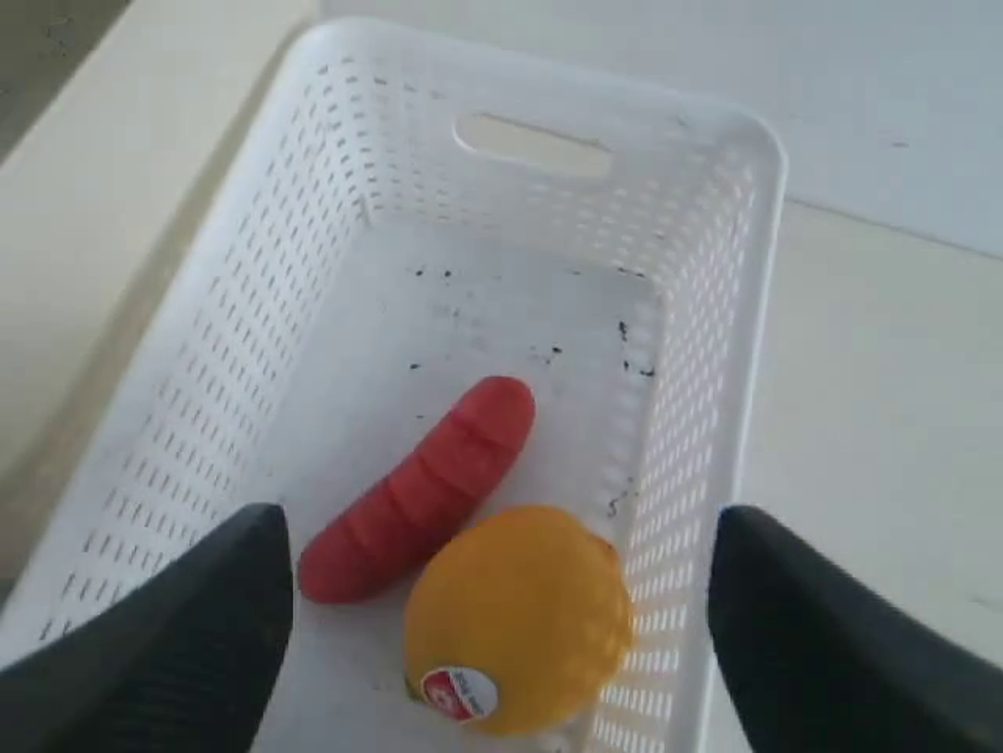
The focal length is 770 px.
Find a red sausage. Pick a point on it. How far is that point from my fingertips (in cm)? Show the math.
Where the fingertips would meet: at (508, 563), depth ≈ 12.0 cm
Red sausage: at (416, 509), depth ≈ 23.2 cm
Forward = object depth - fingertip depth = 23.2 - 12.0 = 11.2 cm
Right of the fingertips ≈ -2.6 cm
Down from the fingertips ≈ 1.5 cm
Distance = sqrt(forward^2 + right^2 + down^2) = sqrt(11.2^2 + (-2.6)^2 + 1.5^2) = 11.6 cm
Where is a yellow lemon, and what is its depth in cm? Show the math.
Pixel: (517, 615)
Edges: (448, 716), (587, 530)
Apparent size = sqrt((587 - 448)^2 + (716 - 530)^2) = 232 px
Physical size ≈ 5.9 cm
Depth = focal length * physical size / apparent size = 770 * 5.9 / 232 = 19.6 cm
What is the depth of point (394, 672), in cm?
23.6
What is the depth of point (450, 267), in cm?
29.1
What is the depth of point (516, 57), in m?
0.227
